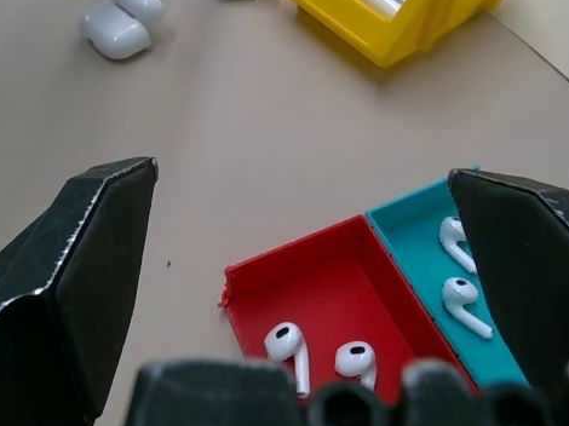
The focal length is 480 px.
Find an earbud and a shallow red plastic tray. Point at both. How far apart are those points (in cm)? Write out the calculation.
Earbud: at (459, 293), depth ≈ 21.6 cm
Shallow red plastic tray: at (332, 282), depth ≈ 22.6 cm
Difference across the image ≈ 5.6 cm
Depth difference = 22.6 - 21.6 = 1.0 cm
Straight-line distance = sqrt(difference across the image^2 + depth difference^2) = sqrt(5.6^2 + 1.0^2) = 5.7 cm
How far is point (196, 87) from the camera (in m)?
0.312
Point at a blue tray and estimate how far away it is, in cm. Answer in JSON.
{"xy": [407, 222], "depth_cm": 24.4}
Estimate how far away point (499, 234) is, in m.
0.083
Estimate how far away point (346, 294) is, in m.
0.223
